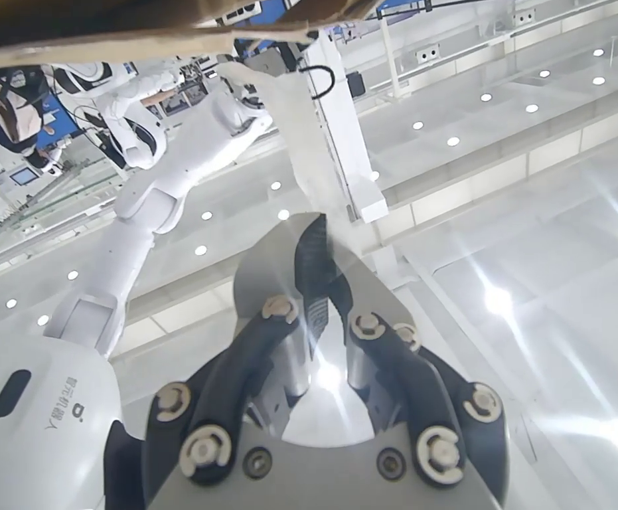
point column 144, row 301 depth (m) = 6.11
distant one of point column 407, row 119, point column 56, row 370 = point column 407, row 119
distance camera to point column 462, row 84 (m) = 5.81
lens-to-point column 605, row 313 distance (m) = 3.54
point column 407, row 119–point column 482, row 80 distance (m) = 1.59
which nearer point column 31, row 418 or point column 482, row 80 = point column 31, row 418
